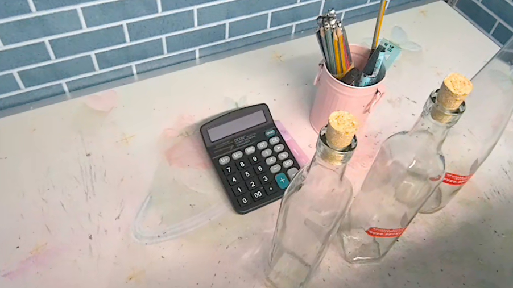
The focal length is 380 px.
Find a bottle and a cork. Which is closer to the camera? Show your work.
Bottle: pixel (404, 175), depth ~ 37.6 cm
Cork: pixel (339, 125), depth ~ 28.6 cm
Compare the depths: 28.6 < 37.6
Answer: cork
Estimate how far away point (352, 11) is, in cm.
84.2
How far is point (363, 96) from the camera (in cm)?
56.1
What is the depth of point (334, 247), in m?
0.525
